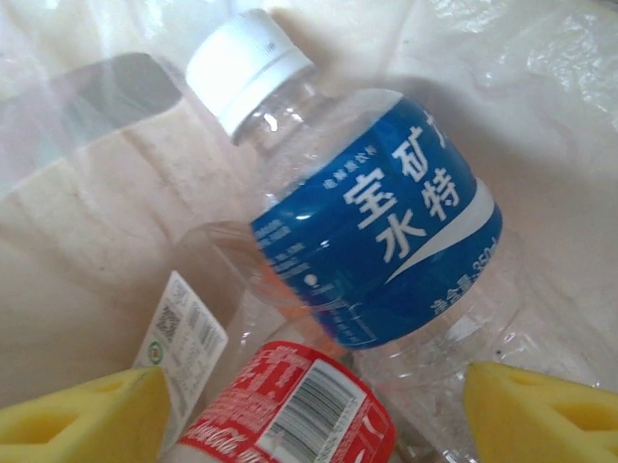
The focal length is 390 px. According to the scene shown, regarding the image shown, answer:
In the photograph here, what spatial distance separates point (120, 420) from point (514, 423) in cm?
7.5

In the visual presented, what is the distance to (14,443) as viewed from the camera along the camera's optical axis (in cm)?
6.2

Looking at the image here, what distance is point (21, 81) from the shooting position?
0.348ft

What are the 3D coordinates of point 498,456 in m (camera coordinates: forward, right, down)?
(0.079, 0.039, 0.047)

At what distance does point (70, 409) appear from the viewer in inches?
2.78

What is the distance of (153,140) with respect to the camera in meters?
0.147

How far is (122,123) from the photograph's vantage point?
0.442 ft

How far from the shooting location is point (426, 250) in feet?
0.296

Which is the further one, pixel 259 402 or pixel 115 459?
pixel 259 402

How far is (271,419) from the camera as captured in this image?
11.1cm

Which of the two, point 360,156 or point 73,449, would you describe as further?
point 360,156

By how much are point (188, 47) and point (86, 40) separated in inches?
1.07

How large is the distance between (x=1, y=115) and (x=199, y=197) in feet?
0.266

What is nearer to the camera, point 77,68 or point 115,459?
point 115,459

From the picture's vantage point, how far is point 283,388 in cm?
11.7

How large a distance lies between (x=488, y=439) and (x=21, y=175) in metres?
0.156

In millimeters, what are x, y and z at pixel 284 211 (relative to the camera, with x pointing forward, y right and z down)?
(91, -6, -5)
